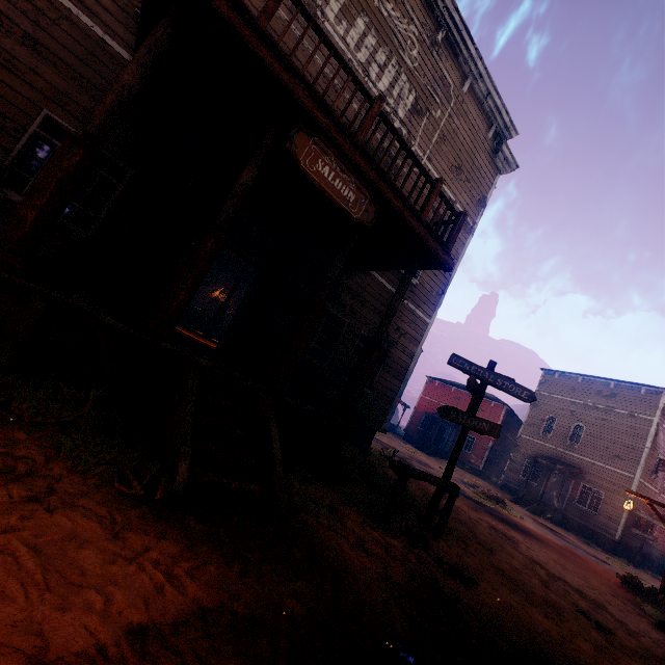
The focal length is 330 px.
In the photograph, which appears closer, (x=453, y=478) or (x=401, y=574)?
(x=401, y=574)

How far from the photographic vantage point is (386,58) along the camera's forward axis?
356 inches

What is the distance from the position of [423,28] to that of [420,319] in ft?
27.9

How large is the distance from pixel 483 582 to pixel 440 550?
667 millimetres

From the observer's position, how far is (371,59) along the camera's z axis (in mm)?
8773

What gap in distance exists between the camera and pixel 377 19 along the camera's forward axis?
870 cm

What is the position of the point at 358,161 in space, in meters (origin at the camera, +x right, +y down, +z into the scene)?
(0.41, -2.64, 5.13)

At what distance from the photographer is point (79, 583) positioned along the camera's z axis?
169 centimetres

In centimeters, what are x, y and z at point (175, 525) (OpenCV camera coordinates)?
(-119, 145, 251)

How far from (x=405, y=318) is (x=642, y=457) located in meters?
21.9

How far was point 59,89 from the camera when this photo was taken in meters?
5.50

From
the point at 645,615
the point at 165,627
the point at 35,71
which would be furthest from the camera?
the point at 645,615

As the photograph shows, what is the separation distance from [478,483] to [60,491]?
2757 cm

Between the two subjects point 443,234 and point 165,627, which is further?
point 443,234

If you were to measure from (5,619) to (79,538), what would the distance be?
625 mm

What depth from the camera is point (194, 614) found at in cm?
185

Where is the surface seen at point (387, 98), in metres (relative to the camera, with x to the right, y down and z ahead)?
(1.51, -6.50, 9.23)

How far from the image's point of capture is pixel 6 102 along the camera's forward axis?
5191 mm

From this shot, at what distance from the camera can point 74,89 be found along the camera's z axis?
5594 mm

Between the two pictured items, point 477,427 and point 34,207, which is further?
point 477,427

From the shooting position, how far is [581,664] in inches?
144

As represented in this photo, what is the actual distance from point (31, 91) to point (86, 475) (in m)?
6.38

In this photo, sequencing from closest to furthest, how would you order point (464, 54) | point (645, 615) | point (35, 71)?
point (35, 71) → point (645, 615) → point (464, 54)
